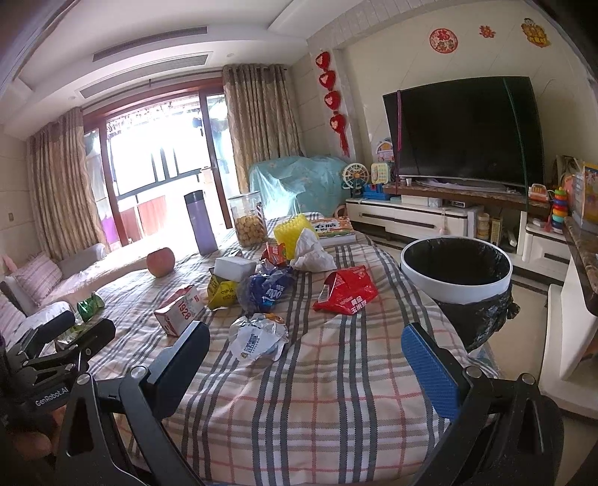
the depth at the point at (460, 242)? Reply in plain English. It's roughly 37.9 centimetres from the lens.
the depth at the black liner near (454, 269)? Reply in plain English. It's roughly 39.2 centimetres from the lens.
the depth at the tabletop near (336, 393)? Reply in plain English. It's roughly 18.8 centimetres from the lens.
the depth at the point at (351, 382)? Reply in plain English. It's roughly 19.6 centimetres from the lens.
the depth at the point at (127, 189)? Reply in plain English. It's roughly 293.5 centimetres from the lens.
